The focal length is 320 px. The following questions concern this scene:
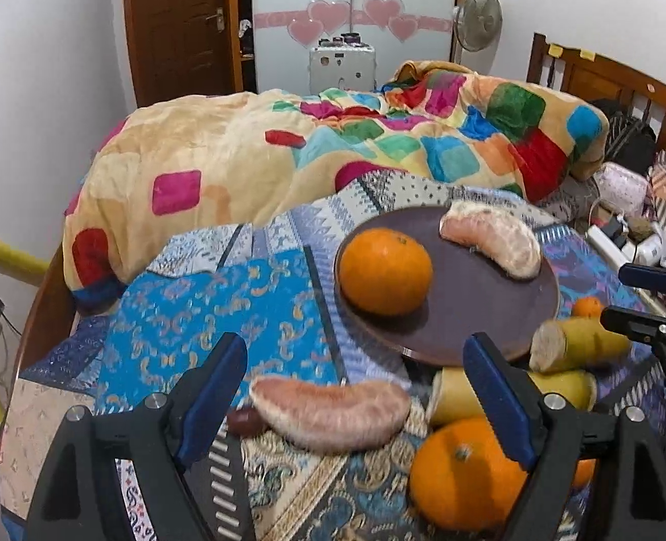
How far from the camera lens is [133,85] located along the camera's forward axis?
183.3 centimetres

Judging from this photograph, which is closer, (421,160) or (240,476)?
(240,476)

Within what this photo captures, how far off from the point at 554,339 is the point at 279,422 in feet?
0.568

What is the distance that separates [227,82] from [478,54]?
1.839 m

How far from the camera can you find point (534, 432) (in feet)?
0.195

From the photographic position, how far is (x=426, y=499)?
114mm

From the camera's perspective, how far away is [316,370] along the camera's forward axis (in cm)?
21.1

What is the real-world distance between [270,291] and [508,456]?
0.739 feet

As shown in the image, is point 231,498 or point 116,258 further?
point 116,258

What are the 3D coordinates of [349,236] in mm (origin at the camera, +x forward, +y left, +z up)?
(289, -15, 32)

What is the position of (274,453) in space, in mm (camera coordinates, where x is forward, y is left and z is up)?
(167, 37, -112)

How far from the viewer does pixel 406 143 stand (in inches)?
21.95

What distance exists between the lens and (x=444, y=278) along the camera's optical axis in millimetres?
261

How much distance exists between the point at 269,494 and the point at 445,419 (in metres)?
0.111

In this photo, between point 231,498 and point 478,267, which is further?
point 478,267

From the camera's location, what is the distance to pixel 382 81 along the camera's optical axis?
5.889 ft

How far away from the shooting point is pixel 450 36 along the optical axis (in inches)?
64.51
